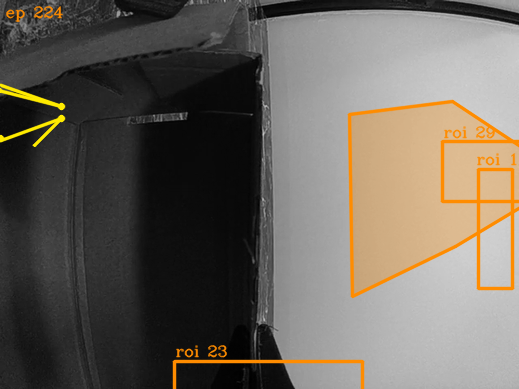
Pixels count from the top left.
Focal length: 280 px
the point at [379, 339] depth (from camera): 23.3 inches
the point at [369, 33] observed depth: 24.0 inches
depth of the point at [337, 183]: 24.8 inches
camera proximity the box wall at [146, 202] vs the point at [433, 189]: the box wall at [146, 202]
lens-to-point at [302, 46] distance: 25.6 inches
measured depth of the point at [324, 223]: 25.0 inches
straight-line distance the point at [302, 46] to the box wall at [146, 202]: 26.5 inches
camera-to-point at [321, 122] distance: 25.2 inches
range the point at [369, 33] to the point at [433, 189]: 17.4 inches
